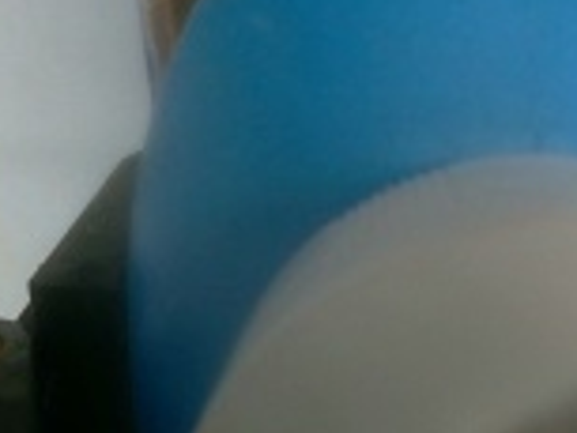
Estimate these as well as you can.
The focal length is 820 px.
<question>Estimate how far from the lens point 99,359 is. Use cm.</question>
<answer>9.7</answer>
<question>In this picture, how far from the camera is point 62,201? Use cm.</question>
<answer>37.1</answer>
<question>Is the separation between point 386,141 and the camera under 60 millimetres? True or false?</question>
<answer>false</answer>
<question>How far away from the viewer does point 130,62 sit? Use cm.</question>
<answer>35.0</answer>
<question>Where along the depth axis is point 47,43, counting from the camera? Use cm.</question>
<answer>35.2</answer>
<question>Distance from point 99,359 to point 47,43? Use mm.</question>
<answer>282</answer>
